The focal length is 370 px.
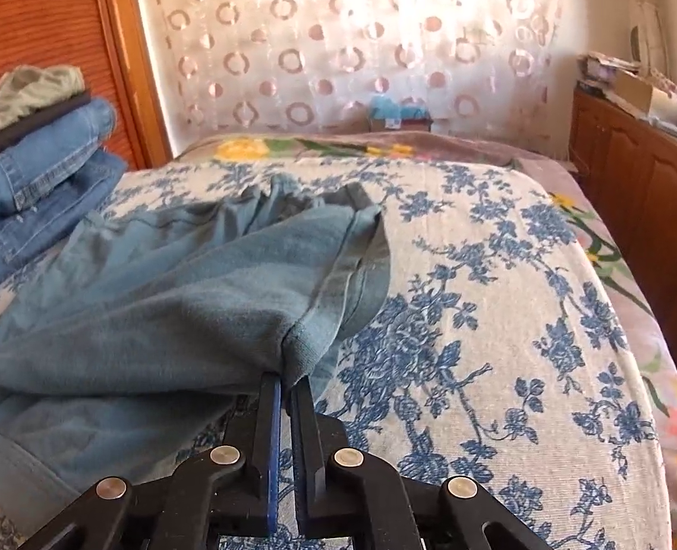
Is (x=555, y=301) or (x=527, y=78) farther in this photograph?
(x=527, y=78)

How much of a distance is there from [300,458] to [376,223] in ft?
0.525

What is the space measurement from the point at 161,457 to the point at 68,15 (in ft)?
4.328

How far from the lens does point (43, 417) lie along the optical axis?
0.388 feet

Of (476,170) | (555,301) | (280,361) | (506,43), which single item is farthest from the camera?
(506,43)

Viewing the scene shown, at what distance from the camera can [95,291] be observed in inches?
8.01

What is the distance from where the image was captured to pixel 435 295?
20.2cm

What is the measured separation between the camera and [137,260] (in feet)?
0.746

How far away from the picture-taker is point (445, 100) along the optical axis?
1.756 m

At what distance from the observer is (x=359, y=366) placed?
0.166 m

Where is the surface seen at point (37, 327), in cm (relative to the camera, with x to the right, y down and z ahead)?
(-18.9, 3.2, 17.3)

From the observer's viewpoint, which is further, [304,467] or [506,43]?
[506,43]

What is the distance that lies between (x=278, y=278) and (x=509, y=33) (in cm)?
200.8

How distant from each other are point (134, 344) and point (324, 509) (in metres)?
0.109

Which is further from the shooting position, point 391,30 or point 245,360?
point 391,30

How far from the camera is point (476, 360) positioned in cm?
16.5

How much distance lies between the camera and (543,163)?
114.1 centimetres

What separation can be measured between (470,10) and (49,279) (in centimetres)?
203.3

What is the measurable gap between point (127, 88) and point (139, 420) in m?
1.392

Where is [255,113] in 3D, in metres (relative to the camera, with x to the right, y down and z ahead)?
(-0.456, -0.943, 1.948)

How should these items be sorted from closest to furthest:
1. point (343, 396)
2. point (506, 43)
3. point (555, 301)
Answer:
point (343, 396) → point (555, 301) → point (506, 43)

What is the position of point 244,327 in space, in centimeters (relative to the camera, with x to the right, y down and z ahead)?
(-3.4, 1.9, 13.1)

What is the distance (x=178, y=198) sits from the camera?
0.330 m
